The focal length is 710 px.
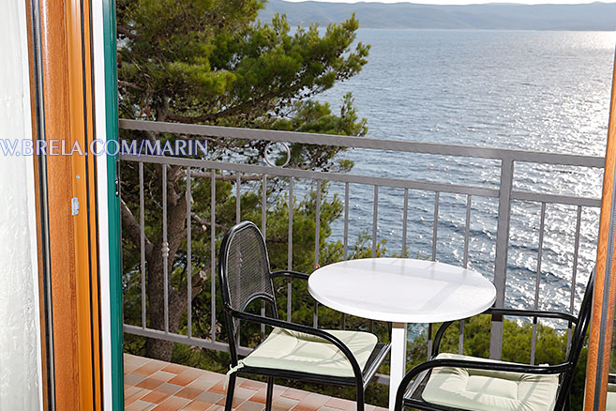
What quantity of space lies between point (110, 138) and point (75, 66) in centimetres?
25

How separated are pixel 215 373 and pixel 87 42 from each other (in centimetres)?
201

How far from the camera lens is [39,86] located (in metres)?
1.82

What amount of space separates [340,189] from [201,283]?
2713mm

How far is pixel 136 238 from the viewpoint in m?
7.70

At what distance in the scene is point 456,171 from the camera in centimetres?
1072

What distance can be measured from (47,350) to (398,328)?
3.69 ft

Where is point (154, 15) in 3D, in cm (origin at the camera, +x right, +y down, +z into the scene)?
(-148, -182, 676)

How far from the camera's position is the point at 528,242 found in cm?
976

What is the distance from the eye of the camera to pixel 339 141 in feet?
10.2

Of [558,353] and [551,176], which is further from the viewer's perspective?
[551,176]

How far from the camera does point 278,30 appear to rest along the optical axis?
291 inches

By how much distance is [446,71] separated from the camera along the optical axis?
11443 millimetres

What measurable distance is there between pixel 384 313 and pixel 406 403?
0.32 meters

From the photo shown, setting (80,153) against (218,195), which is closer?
(80,153)

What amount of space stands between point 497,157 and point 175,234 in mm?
5228

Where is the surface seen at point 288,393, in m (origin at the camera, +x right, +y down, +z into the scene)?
(-0.09, 0.88, 3.33)

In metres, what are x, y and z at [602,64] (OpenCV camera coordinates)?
(4.67, -2.24, 11.29)

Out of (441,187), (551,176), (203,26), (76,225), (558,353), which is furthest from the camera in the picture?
(551,176)

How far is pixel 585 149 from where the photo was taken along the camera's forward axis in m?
10.8

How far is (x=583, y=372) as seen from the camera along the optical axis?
7509 mm

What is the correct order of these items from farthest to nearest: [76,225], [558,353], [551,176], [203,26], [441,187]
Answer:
[551,176] > [558,353] > [203,26] > [441,187] > [76,225]
